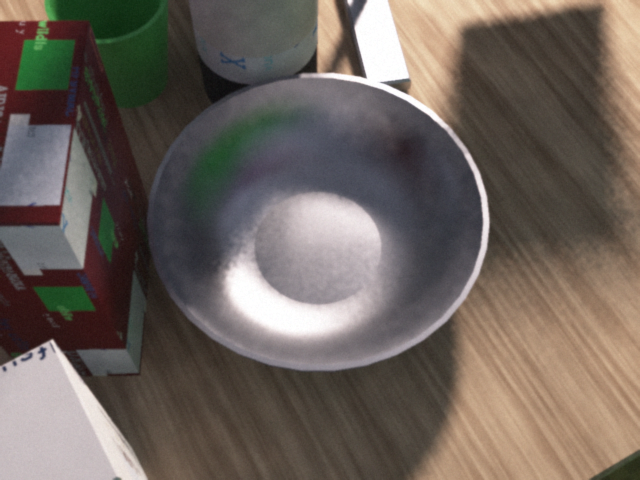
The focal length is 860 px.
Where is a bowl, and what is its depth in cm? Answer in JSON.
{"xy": [318, 222], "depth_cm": 51.6}
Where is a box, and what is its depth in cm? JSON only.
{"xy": [68, 204], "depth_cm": 33.3}
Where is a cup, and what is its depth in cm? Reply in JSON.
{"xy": [128, 54], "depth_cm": 50.3}
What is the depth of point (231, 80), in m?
0.52
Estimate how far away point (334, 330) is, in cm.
48.0
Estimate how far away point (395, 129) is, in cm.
51.8
